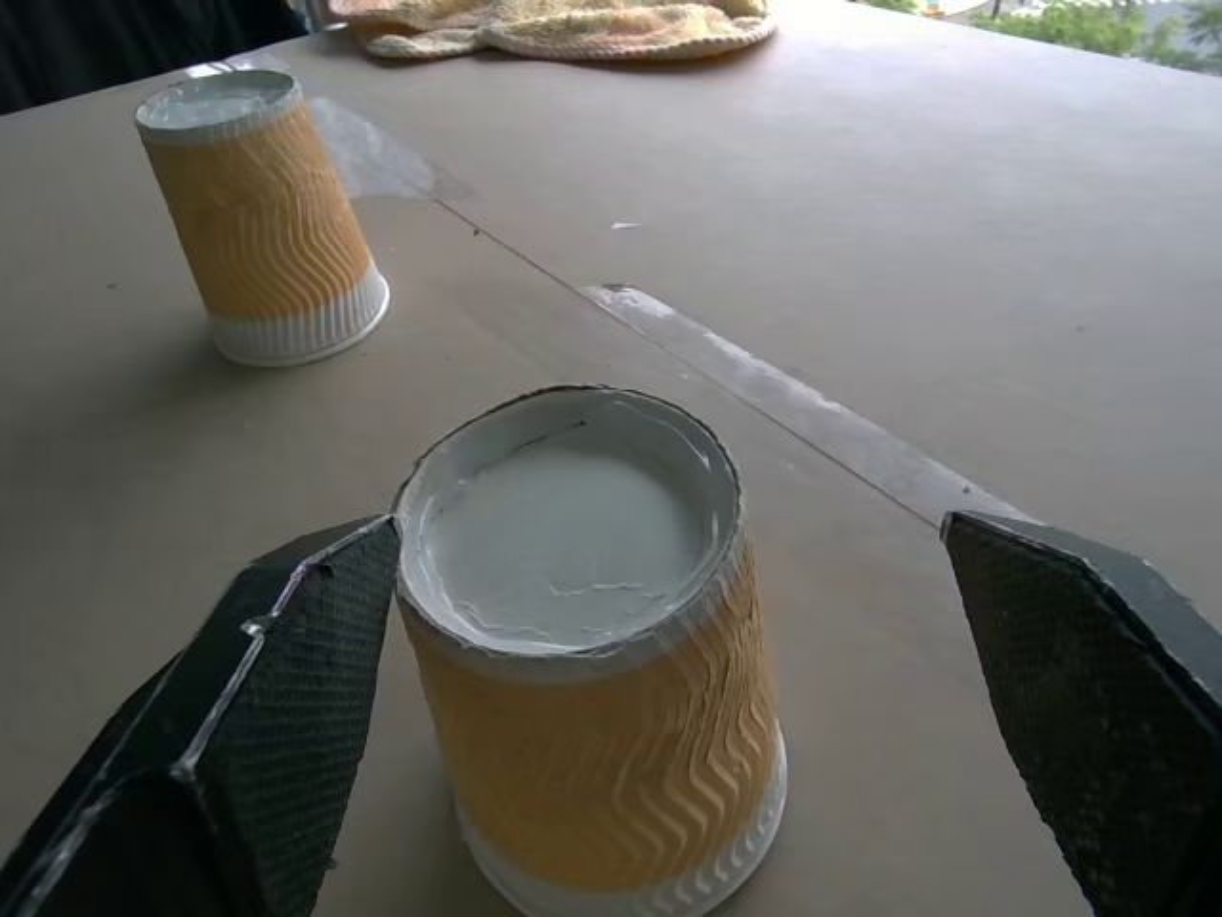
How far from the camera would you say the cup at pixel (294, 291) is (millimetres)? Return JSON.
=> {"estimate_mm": 259}
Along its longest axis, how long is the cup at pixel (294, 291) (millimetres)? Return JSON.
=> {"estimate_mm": 102}
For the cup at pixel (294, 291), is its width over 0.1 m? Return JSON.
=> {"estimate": false}
